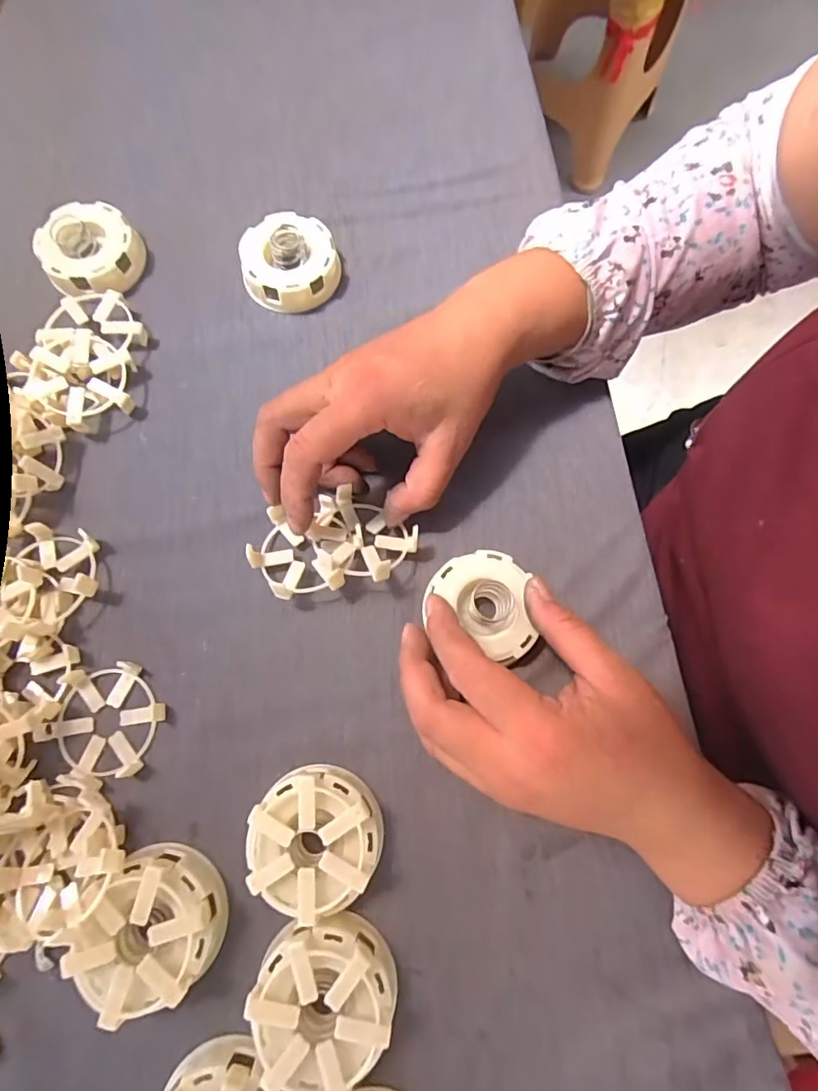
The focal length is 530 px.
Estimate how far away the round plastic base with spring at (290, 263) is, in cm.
36.2
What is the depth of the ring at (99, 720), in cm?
29.1
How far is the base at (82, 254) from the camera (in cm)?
36.5
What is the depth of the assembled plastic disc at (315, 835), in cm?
26.6
